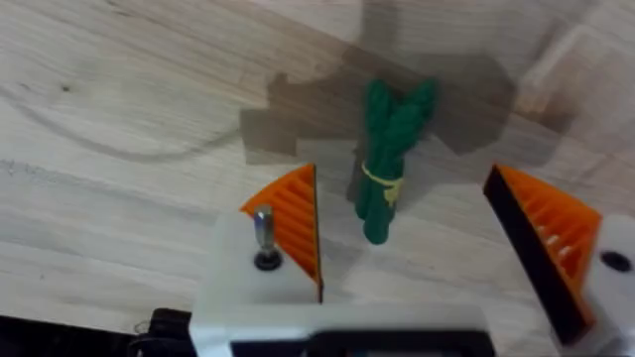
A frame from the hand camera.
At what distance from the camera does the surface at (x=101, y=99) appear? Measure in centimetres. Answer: 18.7
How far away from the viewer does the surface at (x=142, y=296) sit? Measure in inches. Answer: 11.1
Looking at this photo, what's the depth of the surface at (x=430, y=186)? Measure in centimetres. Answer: 22.1
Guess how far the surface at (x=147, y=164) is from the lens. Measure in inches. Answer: 8.3
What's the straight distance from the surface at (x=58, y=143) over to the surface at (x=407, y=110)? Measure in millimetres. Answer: 190
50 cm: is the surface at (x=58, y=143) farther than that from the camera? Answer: nope
